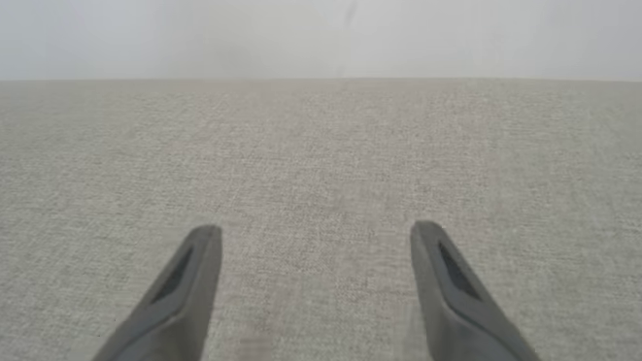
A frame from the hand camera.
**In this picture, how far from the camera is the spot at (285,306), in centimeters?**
15 cm

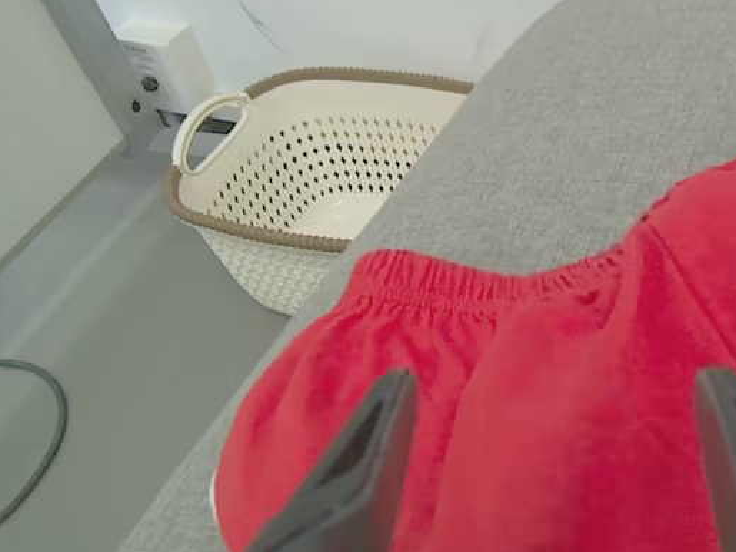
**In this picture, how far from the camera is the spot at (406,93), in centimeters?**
66 cm

